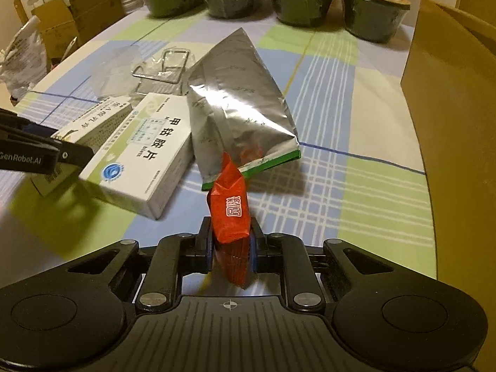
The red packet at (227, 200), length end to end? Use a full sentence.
The physical length of the red packet at (227, 200) comes to roughly 2.6 inches.

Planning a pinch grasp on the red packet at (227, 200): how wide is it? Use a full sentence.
To grasp the red packet at (227, 200), the gripper must open about 0.7 inches.

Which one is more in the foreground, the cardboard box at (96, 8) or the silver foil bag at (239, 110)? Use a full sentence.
Between the cardboard box at (96, 8) and the silver foil bag at (239, 110), the one that comes first in depth is the silver foil bag.

